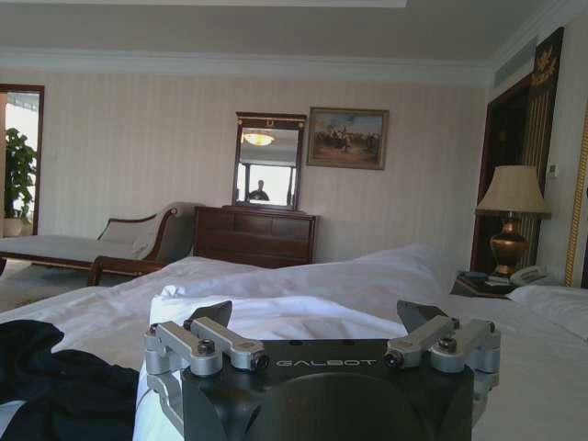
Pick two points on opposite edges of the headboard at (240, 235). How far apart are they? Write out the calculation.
Physical span ≈ 113.2 cm
Opposite edges: (195, 232), (314, 242)
Apparent span = √((314 − 195)² + (242 − 232)²) = 119 px
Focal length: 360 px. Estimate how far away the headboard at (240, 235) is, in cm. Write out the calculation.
Depth = focal length × physical span / apparent span = 360 × 113.2 / 119 = 342.5 cm
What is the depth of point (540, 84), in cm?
249.5
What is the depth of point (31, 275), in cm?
368.0
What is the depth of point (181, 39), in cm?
348.6
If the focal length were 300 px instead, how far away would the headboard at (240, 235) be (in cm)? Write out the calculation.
Depth = focal length × physical span / apparent span = 300 × 113.2 / 119 = 285.4 cm
